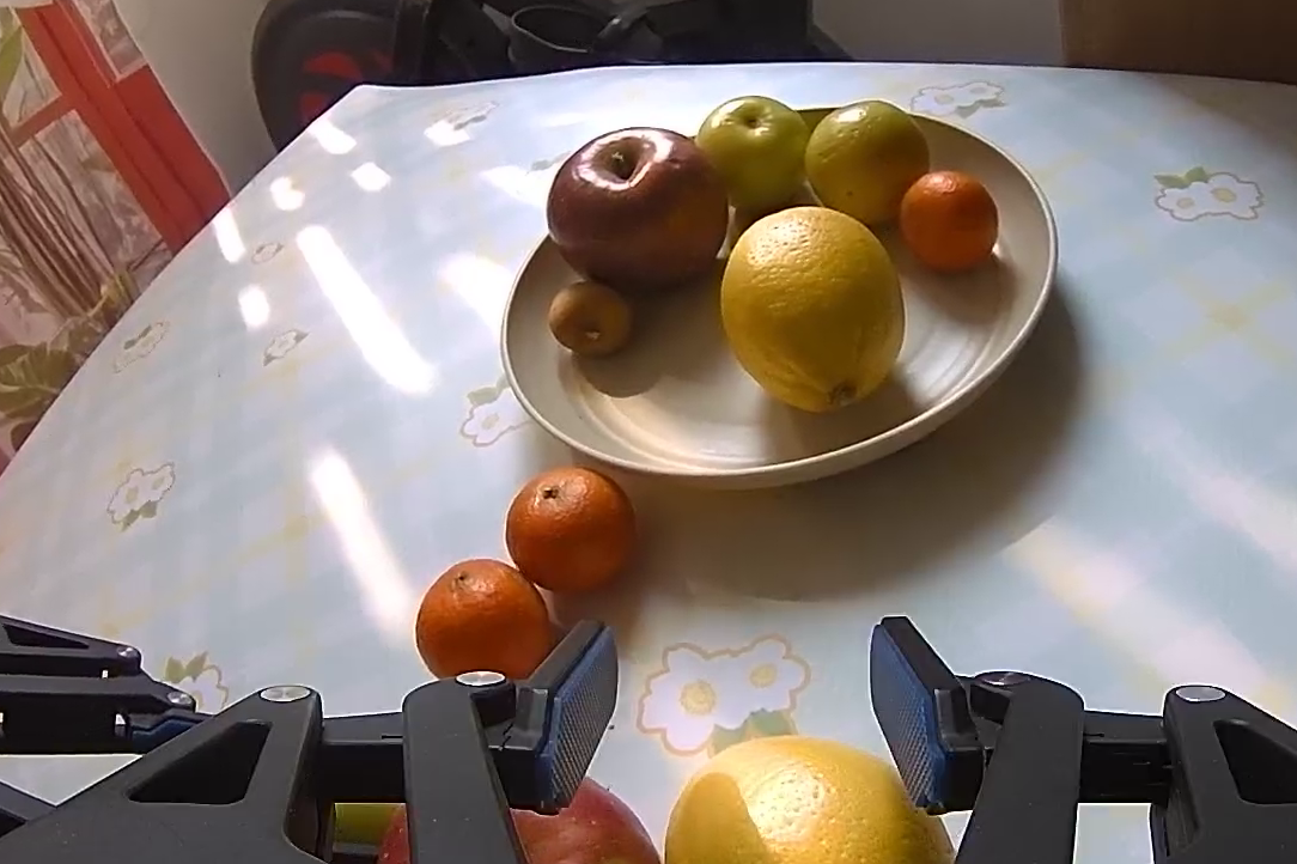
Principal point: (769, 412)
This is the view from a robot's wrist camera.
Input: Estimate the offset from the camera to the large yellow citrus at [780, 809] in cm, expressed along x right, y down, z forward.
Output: (0.7, 7.0, 15.6)
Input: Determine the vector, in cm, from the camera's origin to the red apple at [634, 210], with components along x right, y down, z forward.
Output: (-3.7, -7.7, 30.4)
